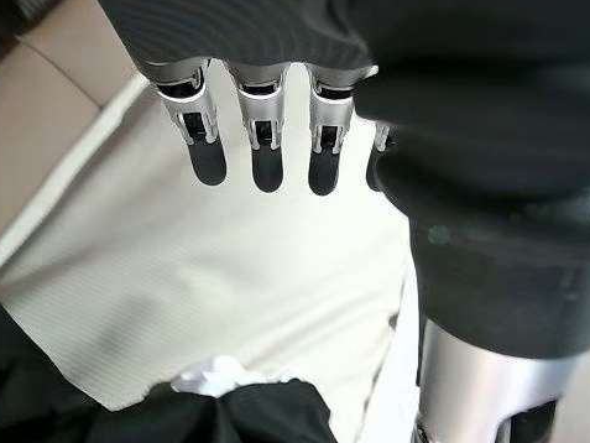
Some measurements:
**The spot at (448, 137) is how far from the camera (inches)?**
Around 2.2 inches.

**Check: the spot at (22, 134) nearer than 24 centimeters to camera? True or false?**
False.

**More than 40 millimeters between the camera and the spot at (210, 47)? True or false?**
True.

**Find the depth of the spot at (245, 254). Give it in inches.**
Around 13.8 inches.

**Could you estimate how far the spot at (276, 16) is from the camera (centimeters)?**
Around 7.1 centimeters.

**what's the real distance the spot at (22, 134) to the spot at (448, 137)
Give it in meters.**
Around 0.420 meters.

